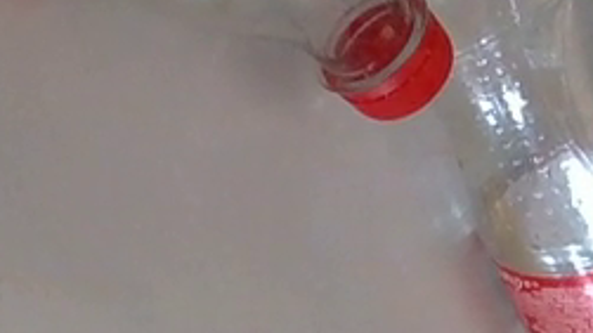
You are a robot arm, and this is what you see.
Question: Looking from the camera, on which side of the red cap at (x=395, y=83) would you find the bottle at (x=584, y=227), right or left?
Answer: Right.

Question: Would a gripper nudging the red cap at (x=395, y=83) straight to the image's closest side edge push it left or right?
Answer: Right.

